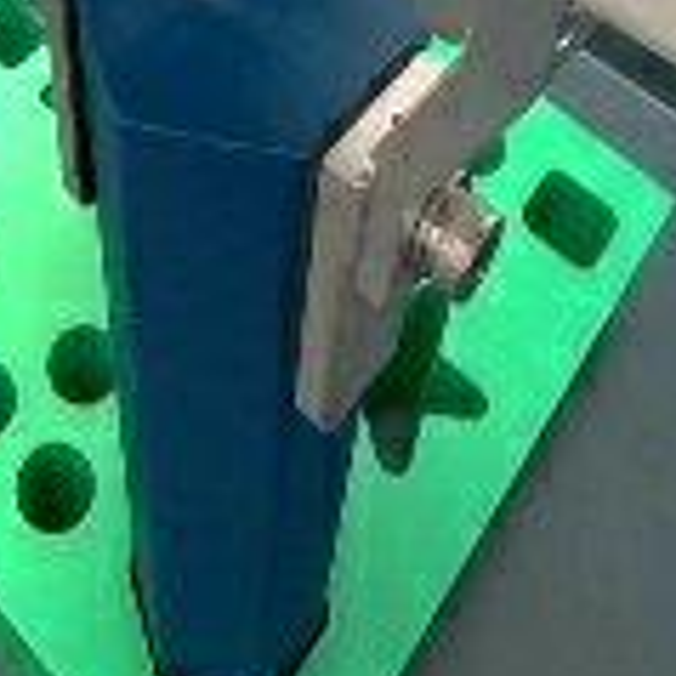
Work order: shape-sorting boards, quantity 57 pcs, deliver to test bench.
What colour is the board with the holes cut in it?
Bright green
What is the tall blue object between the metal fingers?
It is a long block or peg with flat sides, held by the gripper.
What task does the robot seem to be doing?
It seems to be fitting a held block into a matching hole in a board.
Check if the point at (65, 673) is closer to camera than the point at (383, 269). True or false?
False
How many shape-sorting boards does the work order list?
57 pcs
Range to the point at (343, 360)? No need to be exact.
Roughly 13 centimetres.
